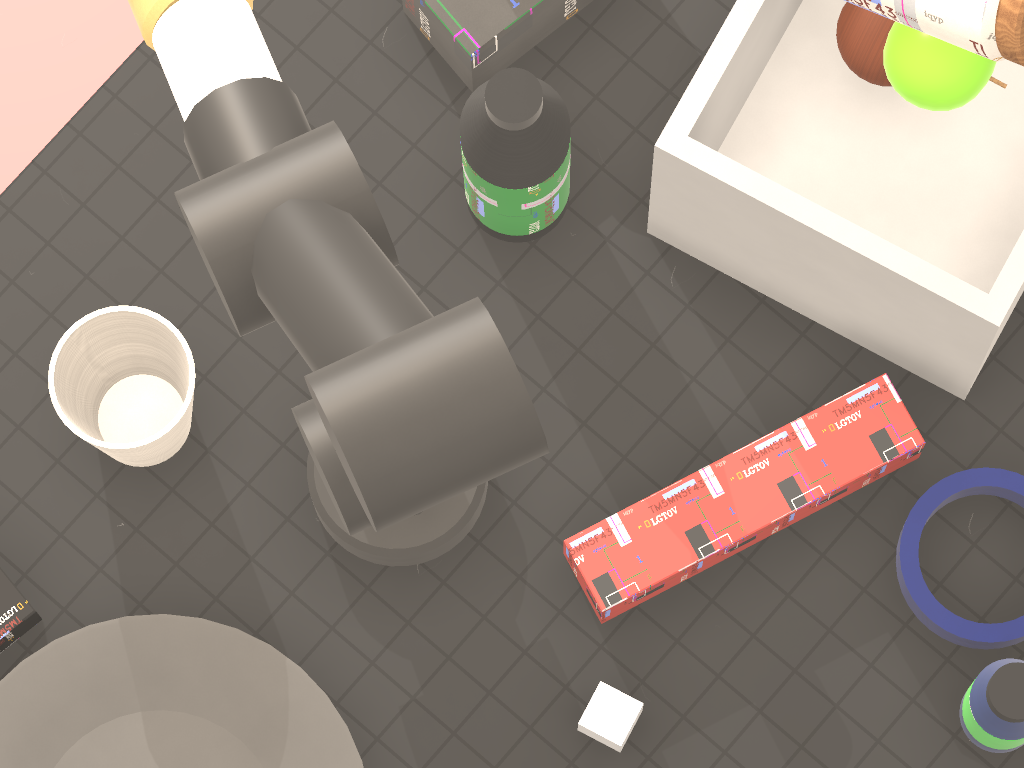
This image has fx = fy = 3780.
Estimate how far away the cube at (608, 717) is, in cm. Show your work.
Real span ≈ 2.9 cm
Edges: (597, 740), (622, 692)
Span in pixels = √((622 − 597)² + (740 − 692)²) = 54 px
Distance = focal length × real span / span in pixels = 3780 × 2.9 / 54 = 203.0 cm
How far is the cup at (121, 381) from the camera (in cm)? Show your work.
Real span ≈ 8.1 cm
Edges: (114, 458), (128, 306)
Span in pixels = √((128 − 114)² + (458 − 306)²) = 153 px
Distance = focal length × real span / span in pixels = 3780 × 8.1 / 153 = 200.1 cm
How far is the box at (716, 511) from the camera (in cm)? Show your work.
Real span ≈ 20.1 cm
Edges: (580, 583), (907, 412)
Span in pixels = √((907 − 580)² + (583 − 412)²) = 369 px
Distance = focal length × real span / span in pixels = 3780 × 20.1 / 369 = 205.9 cm
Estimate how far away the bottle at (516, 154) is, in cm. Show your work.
Real span ≈ 5.7 cm
Edges: (462, 158), (569, 152)
Span in pixels = √((569 − 462)² + (158 − 152)²) = 107 px
Distance = focal length × real span / span in pixels = 3780 × 5.7 / 107 = 201.4 cm
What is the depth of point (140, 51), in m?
2.15
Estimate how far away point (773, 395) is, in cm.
209.7
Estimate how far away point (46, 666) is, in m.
2.05
